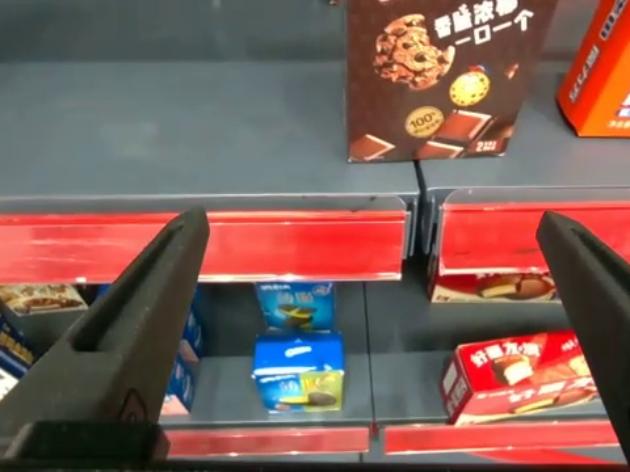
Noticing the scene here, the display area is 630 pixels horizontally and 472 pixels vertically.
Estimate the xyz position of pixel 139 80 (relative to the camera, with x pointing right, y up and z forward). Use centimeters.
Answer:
(-11.9, 10.6, 30.1)

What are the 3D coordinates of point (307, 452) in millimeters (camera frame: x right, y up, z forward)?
(-8, -277, 548)

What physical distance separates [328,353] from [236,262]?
251mm

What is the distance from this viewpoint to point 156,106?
0.28m

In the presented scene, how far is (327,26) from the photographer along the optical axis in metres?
0.34

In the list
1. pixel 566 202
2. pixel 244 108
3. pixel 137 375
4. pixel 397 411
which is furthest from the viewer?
pixel 397 411

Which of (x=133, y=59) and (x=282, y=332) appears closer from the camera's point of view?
(x=133, y=59)

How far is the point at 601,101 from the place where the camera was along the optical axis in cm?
22.3

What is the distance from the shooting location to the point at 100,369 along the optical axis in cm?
7.5

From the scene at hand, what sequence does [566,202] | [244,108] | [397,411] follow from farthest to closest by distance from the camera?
[397,411] → [244,108] → [566,202]

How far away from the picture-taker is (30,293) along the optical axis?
0.61 metres

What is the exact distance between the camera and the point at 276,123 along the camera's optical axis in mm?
264

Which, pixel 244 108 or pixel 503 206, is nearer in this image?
pixel 503 206

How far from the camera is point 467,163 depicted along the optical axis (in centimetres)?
23.3

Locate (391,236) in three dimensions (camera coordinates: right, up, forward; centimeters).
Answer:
(4.1, 0.0, 22.6)

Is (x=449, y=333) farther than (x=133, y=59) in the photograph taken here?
Yes

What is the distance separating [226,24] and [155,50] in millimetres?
61

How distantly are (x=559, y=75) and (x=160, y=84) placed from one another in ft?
0.89

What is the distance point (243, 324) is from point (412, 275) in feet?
0.84

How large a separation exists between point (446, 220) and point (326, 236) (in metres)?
0.06

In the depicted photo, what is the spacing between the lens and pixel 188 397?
52.0cm

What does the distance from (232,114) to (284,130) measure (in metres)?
0.04

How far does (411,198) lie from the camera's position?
0.22 meters
